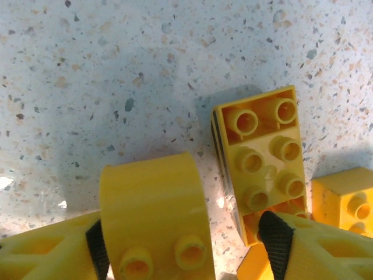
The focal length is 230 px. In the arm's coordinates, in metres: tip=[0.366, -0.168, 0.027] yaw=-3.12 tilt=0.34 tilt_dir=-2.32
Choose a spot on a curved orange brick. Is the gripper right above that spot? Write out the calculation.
Curved orange brick: at (151, 216)
Where the gripper would land: (189, 222)
Offset right in the picture ≈ -0.016 m
Offset up in the picture ≈ 0.016 m
Picture right, in the arm's axes = (cos(yaw), sin(yaw)) = (cos(-3.12), sin(-3.12)) = (-1.000, -0.022)
Picture up, in the arm's axes = (-sin(yaw), cos(yaw)) = (0.022, -1.000)
Move = offset right × picture right + offset up × picture up = -0.016 × (-1.000, -0.022) + 0.016 × (0.022, -1.000) = (0.016, -0.016) m
Target = tip + move = (0.366, -0.168) + (0.016, -0.016) = (0.382, -0.184) m
Distance to move = √(0.016² + (-0.016)²) = 0.023 m
Lined up (within 0.02 m)? 0.023 ≥ 0.02, so no
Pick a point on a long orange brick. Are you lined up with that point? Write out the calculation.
Long orange brick: at (262, 157)
Where the gripper would land: (189, 222)
Offset right in the picture ≈ 0.027 m
Offset up in the picture ≈ 0.027 m
Picture right, in the arm's axes = (cos(yaw), sin(yaw)) = (cos(-3.12), sin(-3.12)) = (-1.000, -0.022)
Picture up, in the arm's axes = (-sin(yaw), cos(yaw)) = (0.022, -1.000)
Move = offset right × picture right + offset up × picture up = 0.027 × (-1.000, -0.022) + 0.027 × (0.022, -1.000) = (-0.026, -0.028) m
Target = tip + move = (0.366, -0.168) + (-0.026, -0.028) = (0.340, -0.196) m
Distance to move = √((-0.026)² + (-0.028)²) = 0.038 m
Lined up (within 0.02 m)? 0.038 ≥ 0.02, so no
